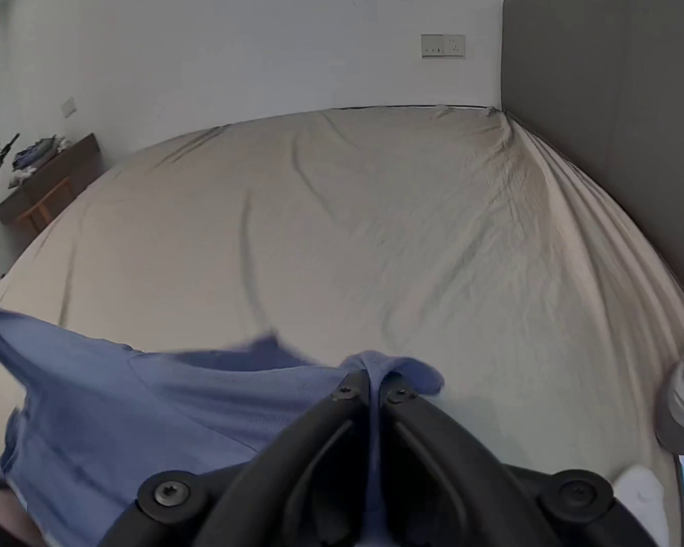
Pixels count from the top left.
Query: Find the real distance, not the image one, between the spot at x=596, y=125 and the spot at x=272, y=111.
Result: 119.7 centimetres
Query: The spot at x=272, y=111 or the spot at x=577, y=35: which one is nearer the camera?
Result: the spot at x=577, y=35
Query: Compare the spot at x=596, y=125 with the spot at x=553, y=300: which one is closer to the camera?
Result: the spot at x=553, y=300
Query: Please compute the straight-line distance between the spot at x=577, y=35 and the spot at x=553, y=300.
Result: 61.6 centimetres
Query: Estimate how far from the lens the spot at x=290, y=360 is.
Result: 31.2 centimetres
